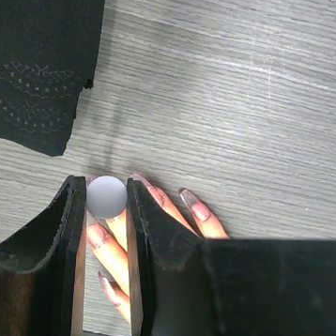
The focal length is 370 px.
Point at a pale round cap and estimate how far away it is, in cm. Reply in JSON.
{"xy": [108, 198], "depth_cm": 14.9}
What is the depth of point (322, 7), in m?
0.147
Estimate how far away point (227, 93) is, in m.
0.169
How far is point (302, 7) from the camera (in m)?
0.148
